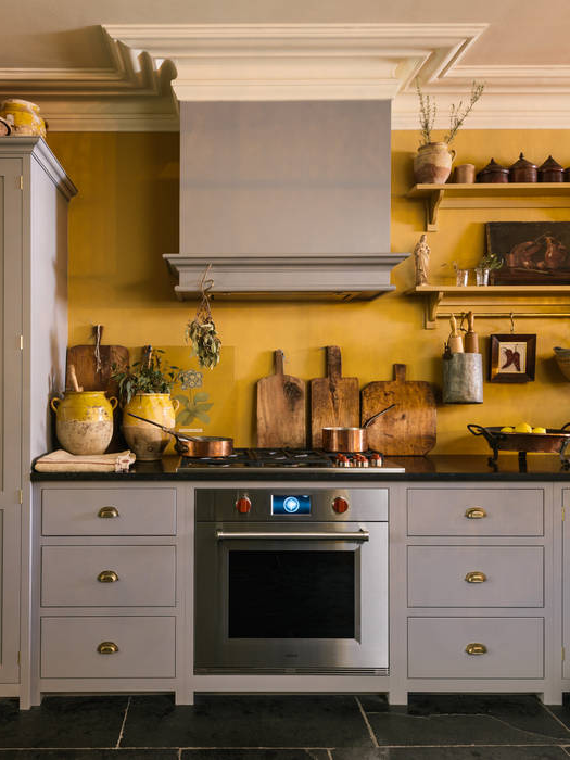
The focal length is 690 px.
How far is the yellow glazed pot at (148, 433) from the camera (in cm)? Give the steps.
Endpoints: (148, 392), (148, 460)
Actual size ≈ 29.7 cm
Size in the image = 460 - 392 = 68 px
Depth = focal length × actual size / size in the image = 690 × 29.7 / 68 = 301.4 cm
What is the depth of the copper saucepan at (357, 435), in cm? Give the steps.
Endpoints: (320, 434), (395, 408)
Actual size ≈ 34.9 cm
Size in the image = √((395 - 320)² + (434 - 408)²) = 79 px
Depth = focal length × actual size / size in the image = 690 × 34.9 / 79 = 304.8 cm
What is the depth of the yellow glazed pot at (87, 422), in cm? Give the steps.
Endpoints: (83, 390), (82, 455)
Actual size ≈ 26.9 cm
Size in the image = √((83 - 82)² + (455 - 390)²) = 65 px
Depth = focal length × actual size / size in the image = 690 × 26.9 / 65 = 285.6 cm
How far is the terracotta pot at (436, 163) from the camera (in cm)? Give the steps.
Endpoints: (433, 142), (433, 184)
Actual size ≈ 19.4 cm
Size in the image = 184 - 142 = 42 px
Depth = focal length × actual size / size in the image = 690 × 19.4 / 42 = 318.7 cm
